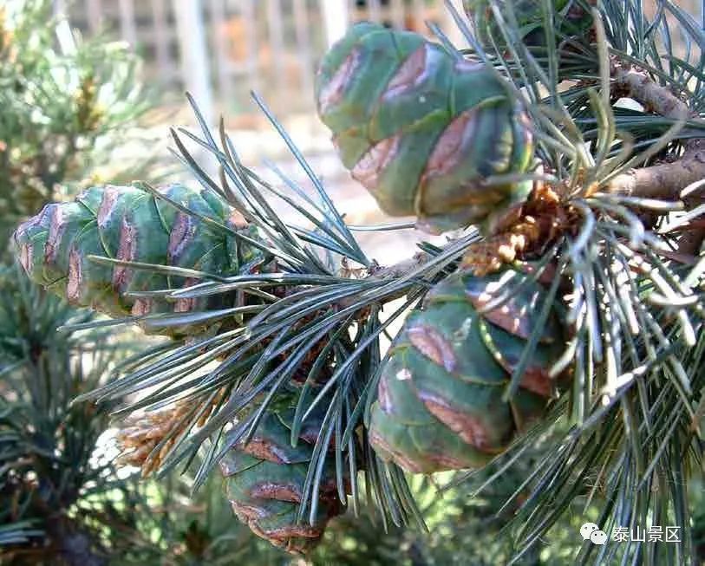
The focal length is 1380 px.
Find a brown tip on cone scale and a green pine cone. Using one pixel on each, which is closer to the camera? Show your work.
Brown tip on cone scale: at (433, 346), depth ≈ 34.9 cm
Green pine cone: at (130, 242), depth ≈ 41.7 cm
Comparison: 34.9 < 41.7
Closer: brown tip on cone scale
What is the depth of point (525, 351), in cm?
33.8
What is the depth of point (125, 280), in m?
0.418
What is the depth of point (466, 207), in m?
0.344
